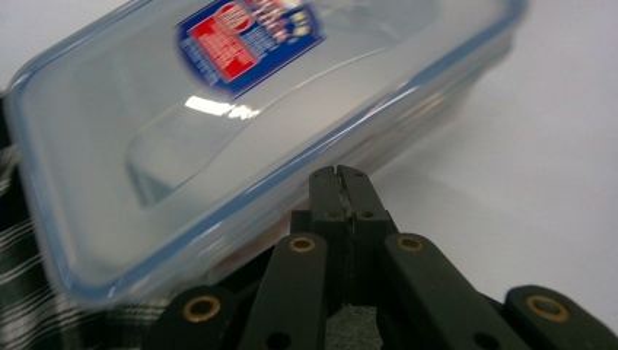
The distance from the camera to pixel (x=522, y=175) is 6.8in.
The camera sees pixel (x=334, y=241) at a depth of 3.1in.
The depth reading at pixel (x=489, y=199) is 6.8in.
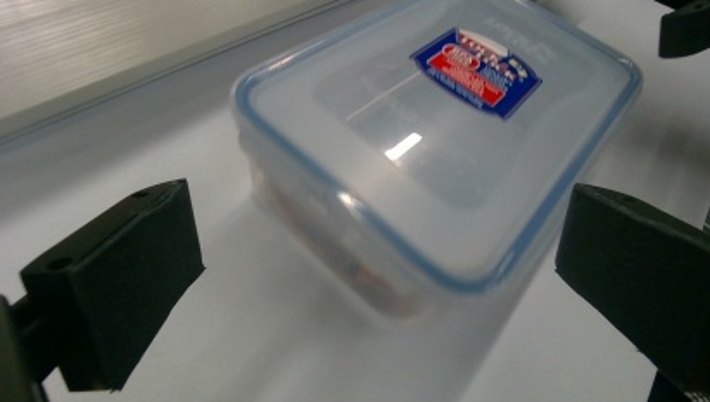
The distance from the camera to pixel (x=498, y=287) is 4.7in.
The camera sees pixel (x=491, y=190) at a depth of 5.4in.
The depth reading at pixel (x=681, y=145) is 11.5in.
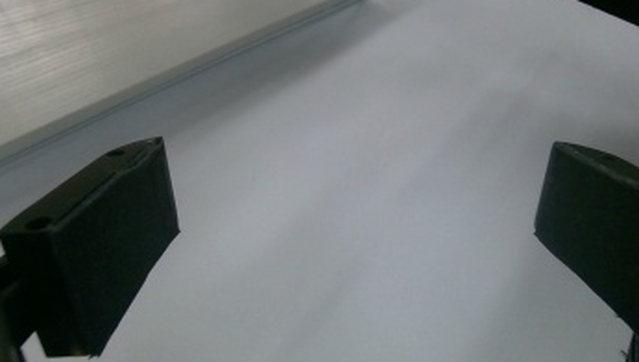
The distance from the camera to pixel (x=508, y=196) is 10.3in.
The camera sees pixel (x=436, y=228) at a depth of 9.3in.
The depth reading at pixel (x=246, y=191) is 9.2in.
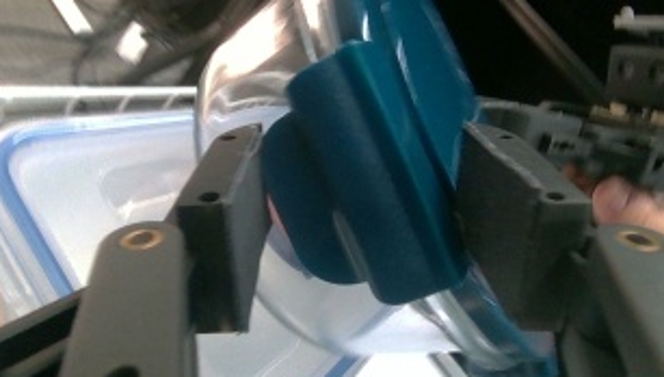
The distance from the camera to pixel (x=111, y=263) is 2.7in.
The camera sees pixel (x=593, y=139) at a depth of 8.5in.
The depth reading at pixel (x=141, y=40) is 55.9in.
